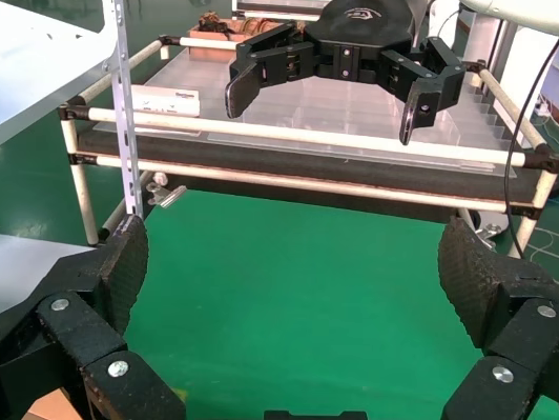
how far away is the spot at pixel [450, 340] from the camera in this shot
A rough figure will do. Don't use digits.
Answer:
Fifty-nine centimetres.
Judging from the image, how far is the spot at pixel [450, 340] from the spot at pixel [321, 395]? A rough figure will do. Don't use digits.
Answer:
Nineteen centimetres.
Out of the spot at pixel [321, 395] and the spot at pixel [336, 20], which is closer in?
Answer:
The spot at pixel [336, 20].
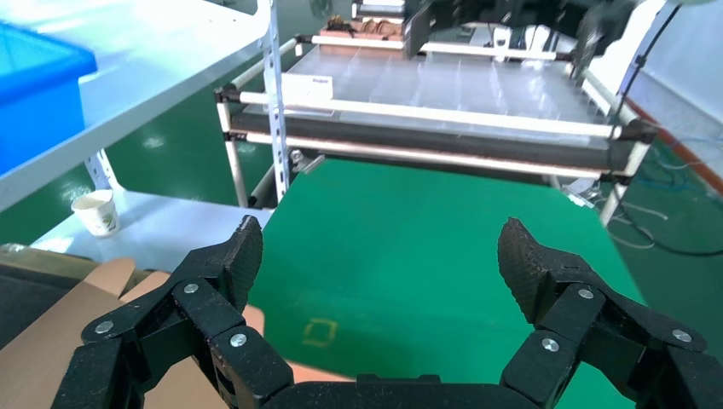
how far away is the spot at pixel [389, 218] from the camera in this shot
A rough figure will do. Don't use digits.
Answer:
Sixty-five centimetres.
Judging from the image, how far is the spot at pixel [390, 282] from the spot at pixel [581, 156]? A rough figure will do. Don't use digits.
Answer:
Sixty-four centimetres.
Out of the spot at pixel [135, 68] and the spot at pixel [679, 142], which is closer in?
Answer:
The spot at pixel [135, 68].
